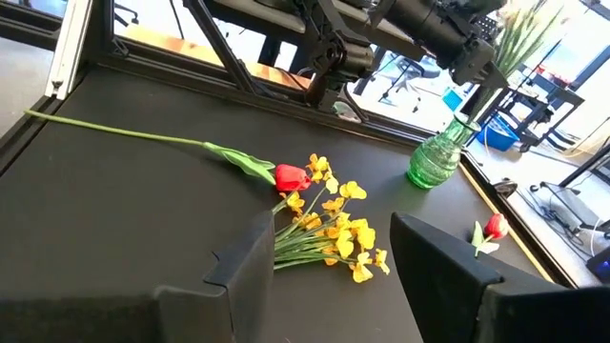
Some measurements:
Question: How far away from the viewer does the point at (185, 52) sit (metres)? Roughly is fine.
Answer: 0.58 m.

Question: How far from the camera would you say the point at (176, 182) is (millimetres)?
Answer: 344 mm.

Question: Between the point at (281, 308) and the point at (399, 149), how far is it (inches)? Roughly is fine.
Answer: 17 in.

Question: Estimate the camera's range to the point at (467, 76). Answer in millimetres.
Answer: 392 mm.

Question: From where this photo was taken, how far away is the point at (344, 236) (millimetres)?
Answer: 341 mm.

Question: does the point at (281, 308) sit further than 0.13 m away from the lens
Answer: Yes.

